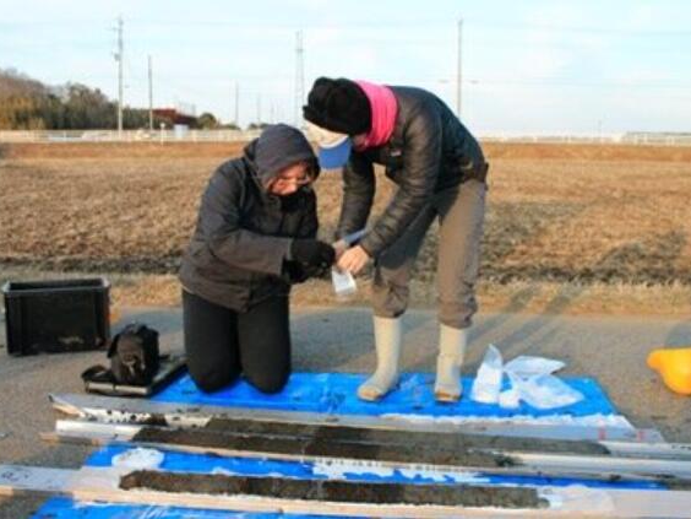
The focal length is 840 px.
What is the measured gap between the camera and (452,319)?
440 cm

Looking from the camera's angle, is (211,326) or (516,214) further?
(516,214)

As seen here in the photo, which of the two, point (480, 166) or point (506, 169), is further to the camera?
point (506, 169)

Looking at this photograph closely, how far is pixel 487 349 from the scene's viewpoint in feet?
17.7

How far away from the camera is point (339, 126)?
372 cm

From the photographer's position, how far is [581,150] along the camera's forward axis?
149ft

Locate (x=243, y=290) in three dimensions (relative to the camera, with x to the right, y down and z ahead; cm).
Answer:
(-54, 16, 443)

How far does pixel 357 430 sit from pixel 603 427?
1.16m

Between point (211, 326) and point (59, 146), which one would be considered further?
point (59, 146)

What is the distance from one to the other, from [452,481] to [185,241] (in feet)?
28.1

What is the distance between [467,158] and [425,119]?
457 mm

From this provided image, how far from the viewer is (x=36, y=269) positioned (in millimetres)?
8742

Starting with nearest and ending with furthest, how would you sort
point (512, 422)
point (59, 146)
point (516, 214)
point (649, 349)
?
point (512, 422) < point (649, 349) < point (516, 214) < point (59, 146)

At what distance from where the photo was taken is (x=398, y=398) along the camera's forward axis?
4.35 m

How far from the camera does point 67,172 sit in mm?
28668

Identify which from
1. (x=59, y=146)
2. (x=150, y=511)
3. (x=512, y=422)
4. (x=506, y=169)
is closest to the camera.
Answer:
(x=150, y=511)

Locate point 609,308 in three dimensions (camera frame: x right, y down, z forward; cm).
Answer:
(207, 38, 655)

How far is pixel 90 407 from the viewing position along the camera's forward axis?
406 centimetres

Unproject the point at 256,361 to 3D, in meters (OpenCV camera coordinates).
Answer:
(-0.47, 0.53, 4.42)

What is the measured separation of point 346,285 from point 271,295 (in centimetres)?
61

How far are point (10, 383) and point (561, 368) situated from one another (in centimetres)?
312

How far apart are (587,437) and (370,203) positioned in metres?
1.62

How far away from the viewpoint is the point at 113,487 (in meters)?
3.17
